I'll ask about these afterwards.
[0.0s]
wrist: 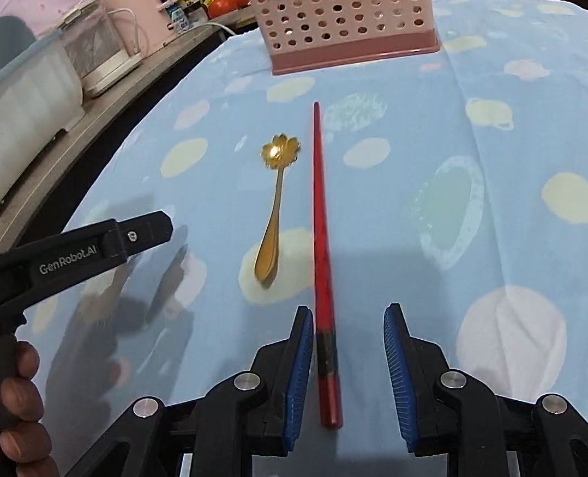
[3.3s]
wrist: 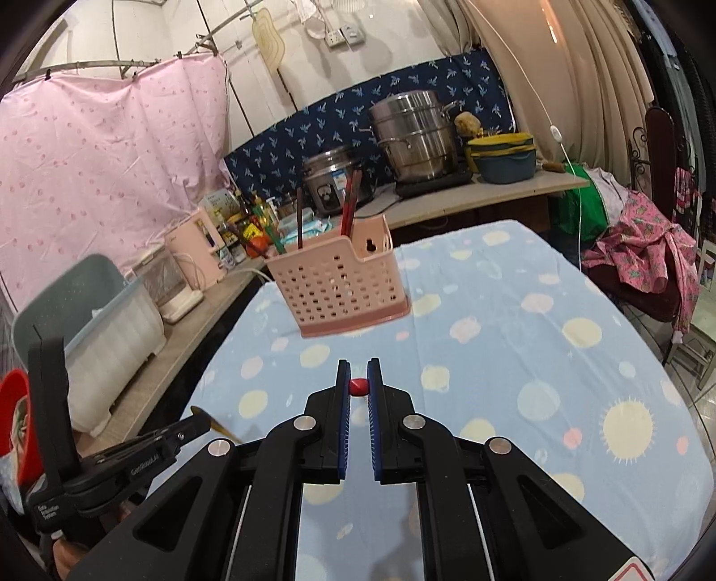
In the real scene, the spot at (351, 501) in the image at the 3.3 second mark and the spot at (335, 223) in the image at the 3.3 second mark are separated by 91.1 cm, point to point.
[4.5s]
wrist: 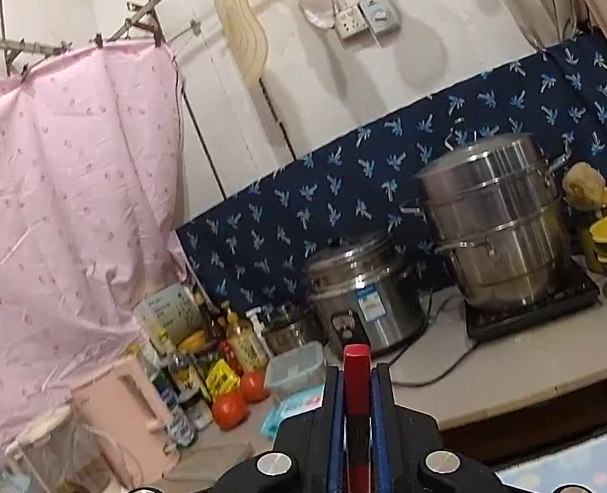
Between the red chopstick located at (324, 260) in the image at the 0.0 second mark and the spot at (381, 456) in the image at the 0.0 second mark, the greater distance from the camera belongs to the red chopstick located at (324, 260) in the image at the 0.0 second mark.
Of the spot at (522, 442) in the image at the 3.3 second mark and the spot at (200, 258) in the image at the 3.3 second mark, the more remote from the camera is the spot at (200, 258) in the image at the 3.3 second mark.
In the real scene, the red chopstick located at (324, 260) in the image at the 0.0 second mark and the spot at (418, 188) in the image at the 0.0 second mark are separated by 6.5 cm, point to point.
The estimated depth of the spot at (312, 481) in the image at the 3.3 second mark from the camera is 6.4 cm.
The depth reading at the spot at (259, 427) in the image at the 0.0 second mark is 6.9 cm.
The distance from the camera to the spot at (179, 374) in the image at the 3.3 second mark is 49.7 cm.
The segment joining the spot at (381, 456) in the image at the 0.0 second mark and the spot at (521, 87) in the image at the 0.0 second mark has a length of 25.7 cm.
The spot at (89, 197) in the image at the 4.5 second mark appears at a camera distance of 112.8 cm.
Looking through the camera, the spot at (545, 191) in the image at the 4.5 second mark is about 71.8 cm away.
